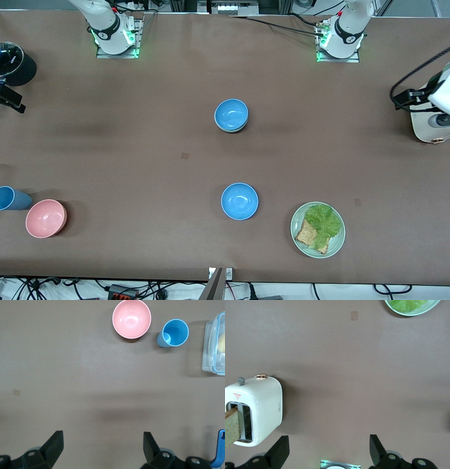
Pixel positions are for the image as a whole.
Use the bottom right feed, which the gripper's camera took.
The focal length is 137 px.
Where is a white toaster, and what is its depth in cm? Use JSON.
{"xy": [255, 411], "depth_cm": 43.1}
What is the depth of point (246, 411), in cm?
45.7
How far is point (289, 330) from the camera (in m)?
0.51
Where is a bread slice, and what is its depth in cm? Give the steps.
Location: (231, 426)
Edges: (232, 408), (232, 443)
Size in pixels = 443 − 408 = 35 px
Physical size ≈ 11.3 cm
Depth = focal length × physical size ÷ size in pixels = 137 × 11.3 ÷ 35 = 44.2 cm
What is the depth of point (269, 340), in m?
0.52
